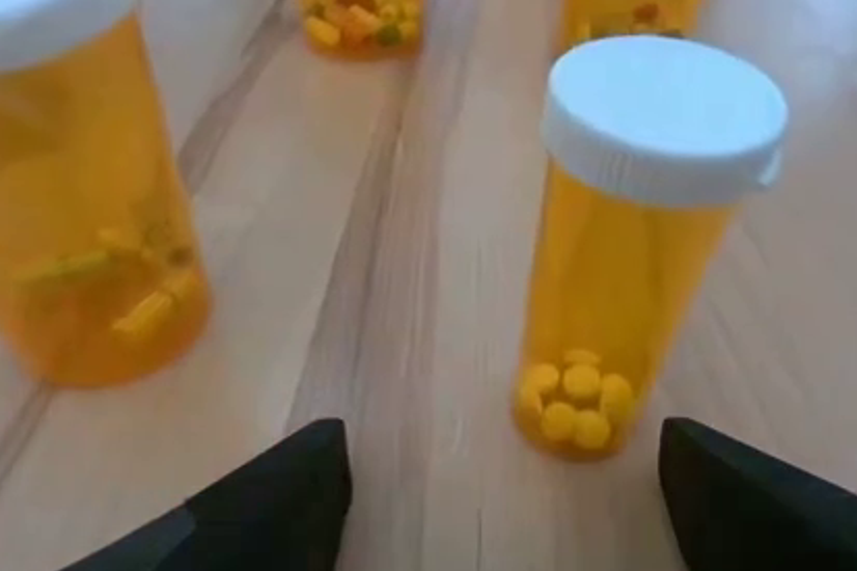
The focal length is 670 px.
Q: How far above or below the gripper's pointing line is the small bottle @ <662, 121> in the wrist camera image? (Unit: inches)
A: up 2.1
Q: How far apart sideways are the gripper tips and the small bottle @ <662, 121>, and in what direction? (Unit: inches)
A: right 0.5
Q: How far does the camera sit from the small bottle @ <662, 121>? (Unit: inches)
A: 2.7
